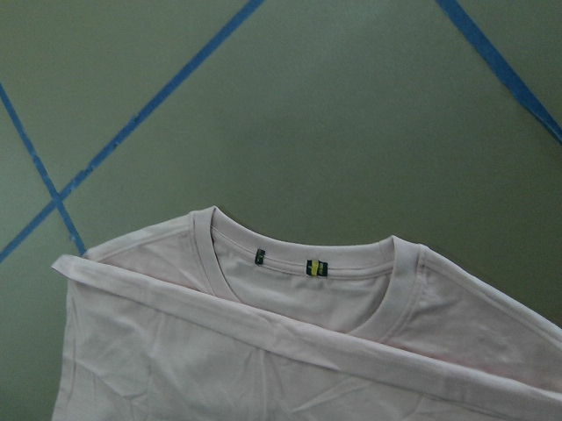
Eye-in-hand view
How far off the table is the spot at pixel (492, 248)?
around 0 millimeters

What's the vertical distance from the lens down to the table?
around 306 millimeters

